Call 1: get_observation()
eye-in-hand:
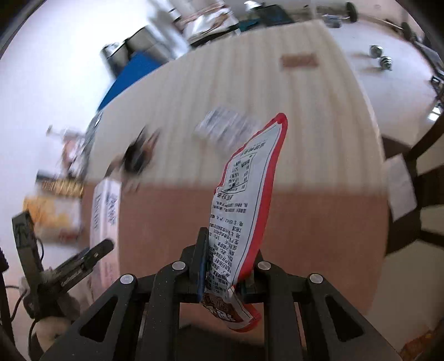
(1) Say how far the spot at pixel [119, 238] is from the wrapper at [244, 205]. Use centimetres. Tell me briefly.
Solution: Best guess: 45 cm.
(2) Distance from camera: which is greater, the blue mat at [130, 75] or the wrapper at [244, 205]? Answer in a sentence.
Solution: That would be the blue mat.
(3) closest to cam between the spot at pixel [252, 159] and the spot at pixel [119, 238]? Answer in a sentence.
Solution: The spot at pixel [252, 159] is in front.
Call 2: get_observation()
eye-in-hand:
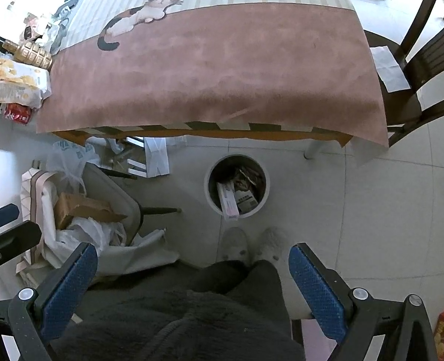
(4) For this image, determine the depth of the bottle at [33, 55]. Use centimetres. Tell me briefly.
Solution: Roughly 49 cm from the viewpoint.
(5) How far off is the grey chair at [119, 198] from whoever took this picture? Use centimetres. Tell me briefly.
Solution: 81 cm.
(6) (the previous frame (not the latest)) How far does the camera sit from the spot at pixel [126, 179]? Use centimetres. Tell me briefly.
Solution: About 42 cm.
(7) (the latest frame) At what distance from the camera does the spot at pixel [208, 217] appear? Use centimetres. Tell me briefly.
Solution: Approximately 115 cm.
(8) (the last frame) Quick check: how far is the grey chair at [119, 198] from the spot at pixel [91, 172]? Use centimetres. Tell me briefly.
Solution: About 18 cm, straight-line.
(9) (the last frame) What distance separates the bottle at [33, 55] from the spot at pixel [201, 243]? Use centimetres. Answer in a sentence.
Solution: It's about 111 cm.
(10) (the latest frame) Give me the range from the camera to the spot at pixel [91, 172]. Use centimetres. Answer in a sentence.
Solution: It's about 84 cm away.
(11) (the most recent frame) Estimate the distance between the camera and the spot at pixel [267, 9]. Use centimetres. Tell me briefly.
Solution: About 42 cm.
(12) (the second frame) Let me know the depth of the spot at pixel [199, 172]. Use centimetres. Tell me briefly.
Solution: 119 cm from the camera.
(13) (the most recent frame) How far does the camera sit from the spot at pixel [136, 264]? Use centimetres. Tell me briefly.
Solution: Looks like 84 cm.
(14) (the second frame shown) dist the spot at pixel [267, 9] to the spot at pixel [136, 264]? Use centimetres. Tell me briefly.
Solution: Somewhere around 95 cm.
